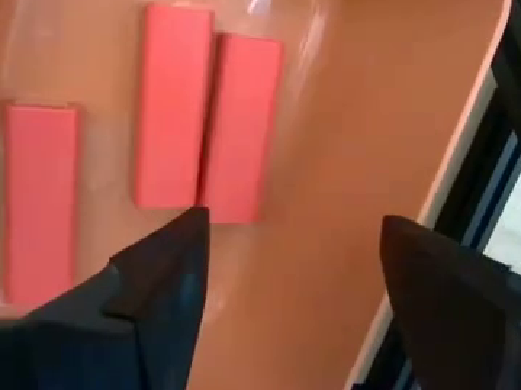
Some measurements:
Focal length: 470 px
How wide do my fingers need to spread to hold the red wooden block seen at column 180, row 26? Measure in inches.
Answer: 0.9 in
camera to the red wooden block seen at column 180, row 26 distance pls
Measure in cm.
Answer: 15.9 cm
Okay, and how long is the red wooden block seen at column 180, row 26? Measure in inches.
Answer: 2.8 in
